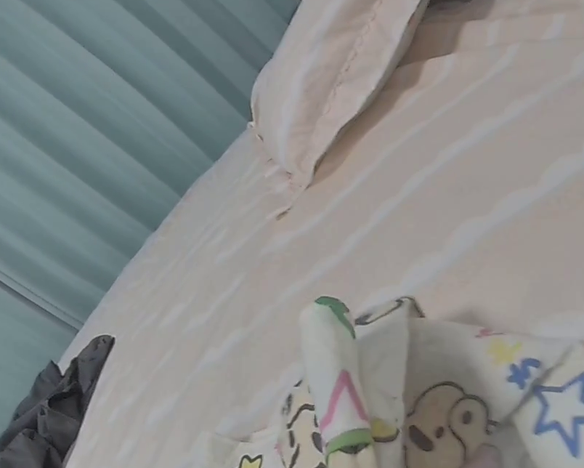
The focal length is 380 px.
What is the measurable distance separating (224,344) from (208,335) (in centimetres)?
4.0

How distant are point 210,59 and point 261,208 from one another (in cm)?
121.6

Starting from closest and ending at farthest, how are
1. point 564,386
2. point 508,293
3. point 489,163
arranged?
point 564,386
point 508,293
point 489,163

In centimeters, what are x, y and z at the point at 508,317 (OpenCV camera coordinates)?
(8.3, 2.8, 12.7)

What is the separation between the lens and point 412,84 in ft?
1.279

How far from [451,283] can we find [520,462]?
3.58 inches

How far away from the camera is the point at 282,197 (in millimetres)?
414

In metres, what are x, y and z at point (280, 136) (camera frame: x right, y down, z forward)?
(-0.014, -0.105, 0.421)

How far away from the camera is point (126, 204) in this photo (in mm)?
1575

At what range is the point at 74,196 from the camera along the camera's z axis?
59.96 inches

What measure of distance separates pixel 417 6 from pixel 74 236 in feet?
5.331

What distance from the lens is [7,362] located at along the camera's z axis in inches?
65.65

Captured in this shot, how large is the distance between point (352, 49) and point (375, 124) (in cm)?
8.4

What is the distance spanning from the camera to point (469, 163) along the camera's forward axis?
219mm

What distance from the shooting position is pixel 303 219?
33.9 centimetres

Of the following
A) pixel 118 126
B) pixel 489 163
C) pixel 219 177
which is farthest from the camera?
pixel 118 126

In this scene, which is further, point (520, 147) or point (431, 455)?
point (520, 147)

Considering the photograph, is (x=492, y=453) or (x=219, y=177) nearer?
(x=492, y=453)

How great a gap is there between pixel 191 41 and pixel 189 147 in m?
0.401

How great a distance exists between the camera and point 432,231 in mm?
198

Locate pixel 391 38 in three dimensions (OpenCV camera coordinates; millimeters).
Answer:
(92, -203, 373)

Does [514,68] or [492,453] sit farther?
[514,68]

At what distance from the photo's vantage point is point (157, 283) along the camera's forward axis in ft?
2.163
